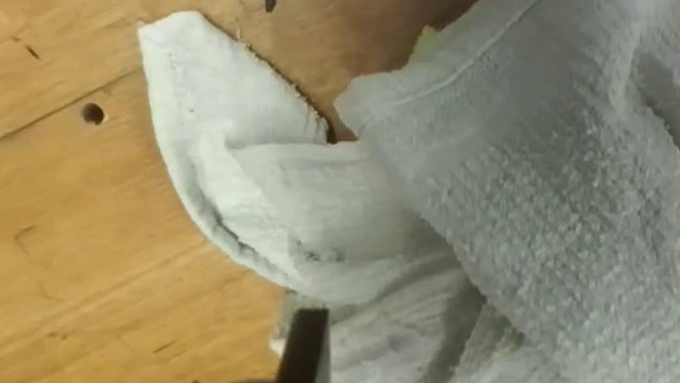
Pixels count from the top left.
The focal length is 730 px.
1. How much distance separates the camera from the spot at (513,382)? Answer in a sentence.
From the lens, the spot at (513,382) is about 0.210 metres away.
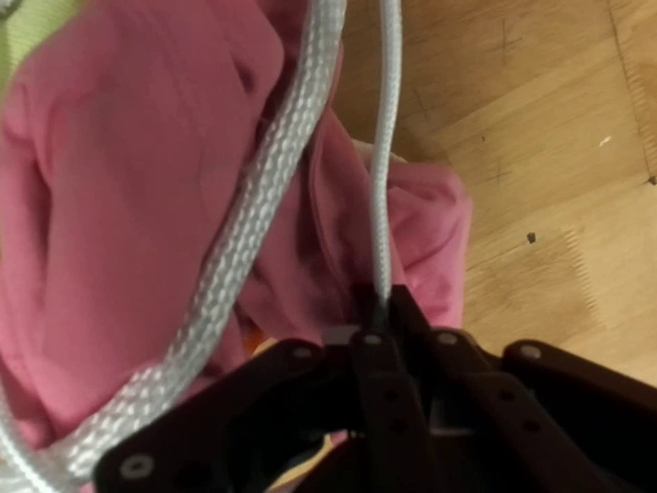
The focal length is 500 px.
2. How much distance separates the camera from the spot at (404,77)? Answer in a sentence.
From the lens, the spot at (404,77) is about 0.229 metres away.
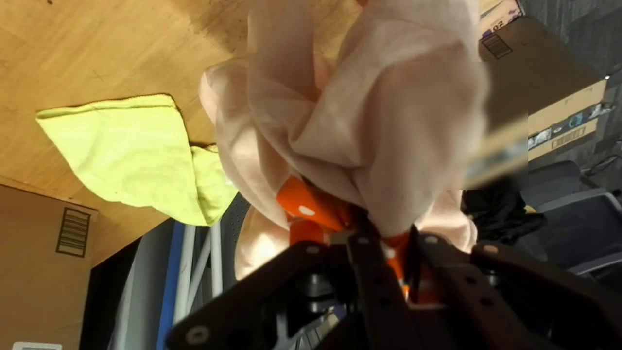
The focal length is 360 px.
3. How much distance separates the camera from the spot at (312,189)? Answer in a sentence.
From the lens, the spot at (312,189) is about 0.153 metres away.
